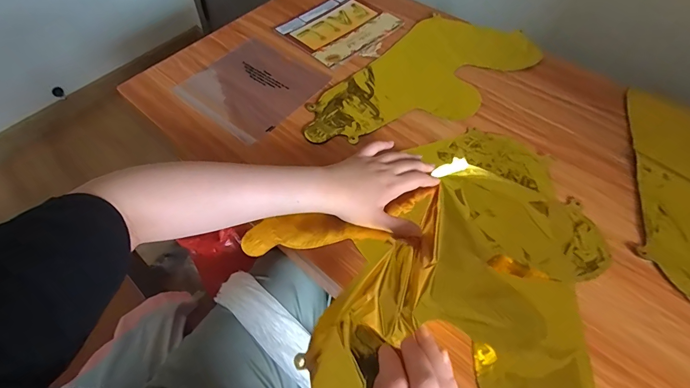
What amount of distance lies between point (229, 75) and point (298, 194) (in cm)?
33.0

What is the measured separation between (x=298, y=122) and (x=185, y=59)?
0.964 feet

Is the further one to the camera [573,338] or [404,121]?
[404,121]

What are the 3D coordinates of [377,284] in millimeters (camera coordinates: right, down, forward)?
(32, 96, 392)

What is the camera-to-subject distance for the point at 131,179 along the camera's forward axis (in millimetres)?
357

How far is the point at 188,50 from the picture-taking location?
66.4cm

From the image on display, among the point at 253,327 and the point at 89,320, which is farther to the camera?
the point at 89,320

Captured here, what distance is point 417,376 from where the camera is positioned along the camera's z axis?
0.278m

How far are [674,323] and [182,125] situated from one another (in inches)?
26.40

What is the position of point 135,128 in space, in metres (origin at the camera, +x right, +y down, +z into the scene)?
(-1.054, -0.329, 1.735)

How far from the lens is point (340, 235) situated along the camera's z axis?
18.12 inches

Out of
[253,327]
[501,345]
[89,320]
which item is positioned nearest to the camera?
[501,345]

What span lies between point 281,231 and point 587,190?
39.9 cm

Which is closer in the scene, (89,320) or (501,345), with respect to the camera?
(501,345)

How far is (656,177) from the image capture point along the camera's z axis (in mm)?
515

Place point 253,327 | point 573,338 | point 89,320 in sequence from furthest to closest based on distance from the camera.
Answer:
point 89,320
point 253,327
point 573,338

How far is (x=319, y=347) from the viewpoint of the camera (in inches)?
14.32

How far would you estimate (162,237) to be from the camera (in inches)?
15.46

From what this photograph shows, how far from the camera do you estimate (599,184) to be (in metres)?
0.509

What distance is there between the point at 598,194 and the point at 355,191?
31.7 centimetres

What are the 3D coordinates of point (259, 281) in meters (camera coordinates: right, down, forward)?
(-0.142, 0.143, 0.589)

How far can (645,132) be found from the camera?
56.0 cm

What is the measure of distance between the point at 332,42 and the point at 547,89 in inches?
14.39
